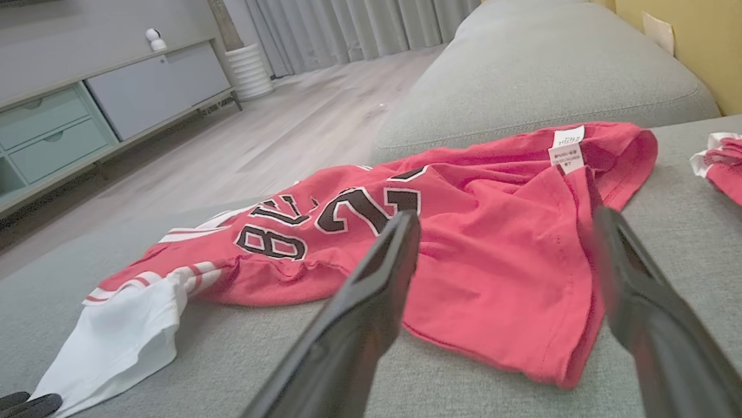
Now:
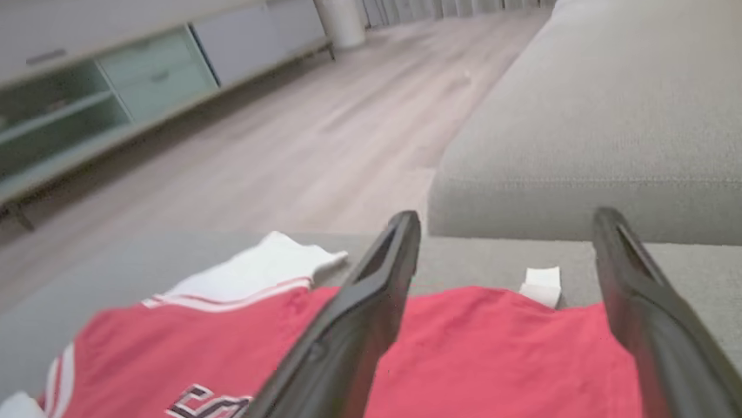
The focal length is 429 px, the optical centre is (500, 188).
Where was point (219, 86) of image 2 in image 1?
[120, 141]
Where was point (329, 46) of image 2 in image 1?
[234, 97]
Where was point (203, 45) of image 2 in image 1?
[100, 101]
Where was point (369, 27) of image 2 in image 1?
[274, 77]
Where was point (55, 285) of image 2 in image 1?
[23, 267]
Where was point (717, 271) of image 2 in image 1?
hidden
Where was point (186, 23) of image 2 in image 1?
[80, 80]
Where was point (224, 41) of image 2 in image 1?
[123, 96]
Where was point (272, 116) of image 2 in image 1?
[182, 166]
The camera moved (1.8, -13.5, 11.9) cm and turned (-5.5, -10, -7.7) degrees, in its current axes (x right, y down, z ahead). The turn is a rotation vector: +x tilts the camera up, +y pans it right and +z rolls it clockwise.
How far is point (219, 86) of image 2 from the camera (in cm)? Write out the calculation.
In image 1: (120, 141)
Lens distortion: too large to triangulate
Depth ≈ 216.4 cm
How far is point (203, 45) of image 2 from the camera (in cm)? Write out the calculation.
In image 1: (100, 101)
Lens distortion: too large to triangulate
Depth ≈ 207.4 cm
